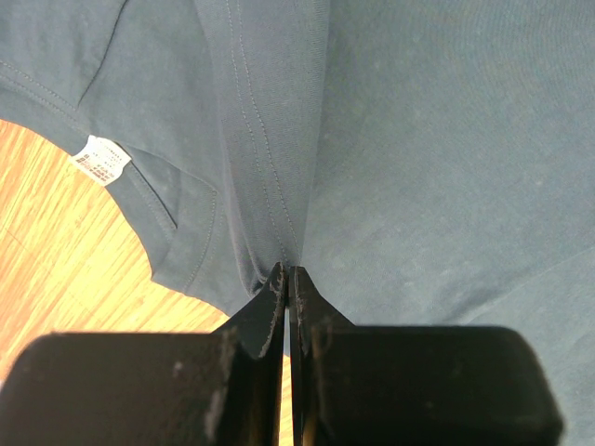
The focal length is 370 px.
The depth of pixel (x=341, y=73) is 175 millimeters.
In this image, the depth of pixel (x=244, y=100) is roughly 185 millimeters.
The Euclidean distance from pixel (x=504, y=190) to pixel (x=571, y=247) measures 47 millimeters.
The real-world distance between pixel (x=244, y=100) and pixel (x=341, y=73) is approximately 50 millimeters.
